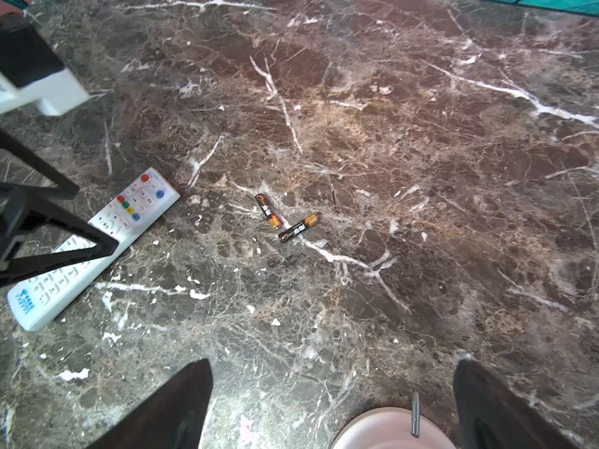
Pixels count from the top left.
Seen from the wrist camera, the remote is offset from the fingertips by 29 cm left.
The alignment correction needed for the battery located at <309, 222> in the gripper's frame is 2 cm left and 2 cm down.
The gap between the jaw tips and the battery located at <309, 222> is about 18 cm.
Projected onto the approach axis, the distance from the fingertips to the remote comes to 14 cm.
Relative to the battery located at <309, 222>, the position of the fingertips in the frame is lower.
